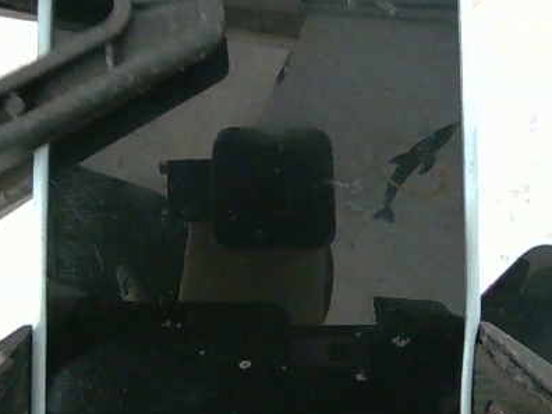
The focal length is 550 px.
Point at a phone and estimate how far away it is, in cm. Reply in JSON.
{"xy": [257, 255], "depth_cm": 8.8}
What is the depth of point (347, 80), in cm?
9.0
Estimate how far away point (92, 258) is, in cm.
8.7
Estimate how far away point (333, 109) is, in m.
0.090
